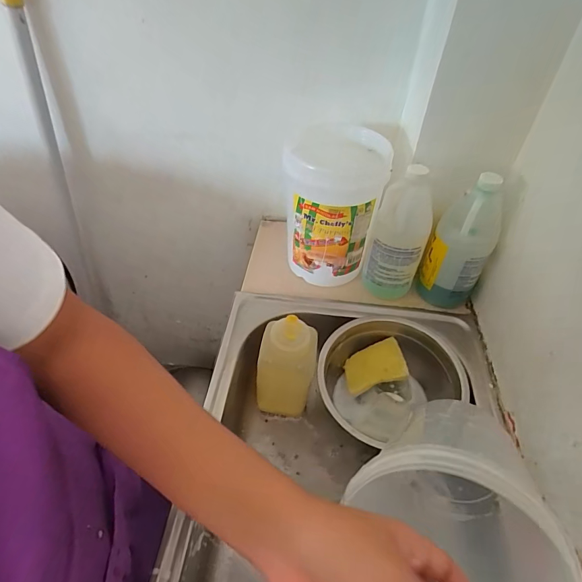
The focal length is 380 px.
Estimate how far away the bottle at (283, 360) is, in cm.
54.9
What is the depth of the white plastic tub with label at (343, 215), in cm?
63.5
